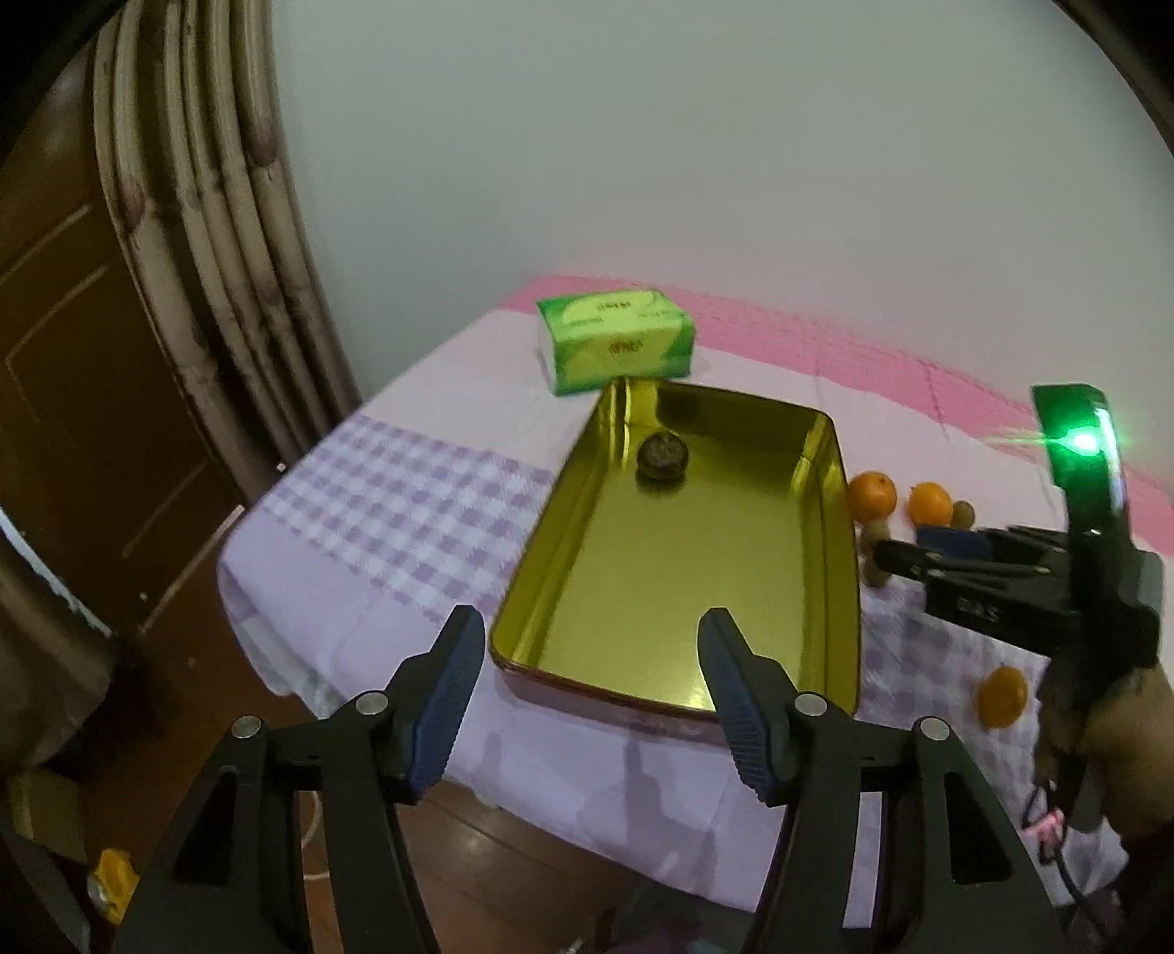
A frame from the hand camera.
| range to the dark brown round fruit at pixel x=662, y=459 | 31.5 centimetres |
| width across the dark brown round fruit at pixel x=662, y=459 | 3.7 centimetres |
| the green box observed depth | 37.1 centimetres |
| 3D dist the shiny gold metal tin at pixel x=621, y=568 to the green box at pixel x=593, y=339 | 20.3 centimetres |
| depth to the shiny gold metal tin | 27.6 centimetres |
